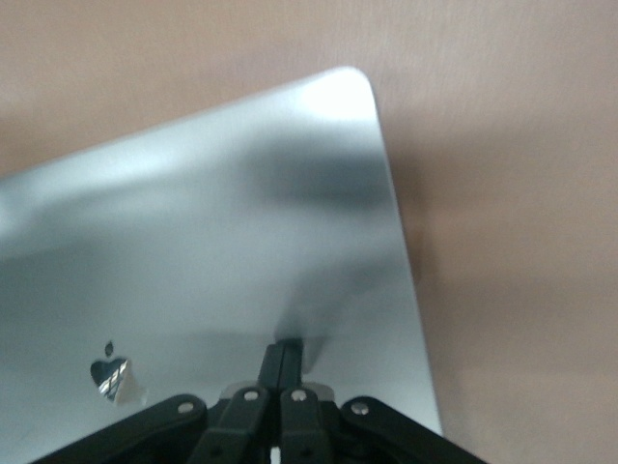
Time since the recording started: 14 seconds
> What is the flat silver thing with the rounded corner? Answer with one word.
Laptop
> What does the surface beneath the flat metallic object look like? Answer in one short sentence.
It is a plain, smooth, tan surface.
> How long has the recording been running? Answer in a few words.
14 seconds
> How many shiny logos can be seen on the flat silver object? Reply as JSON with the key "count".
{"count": 1}
> please estimate depth for pixel (422, 304)
about 15.1cm
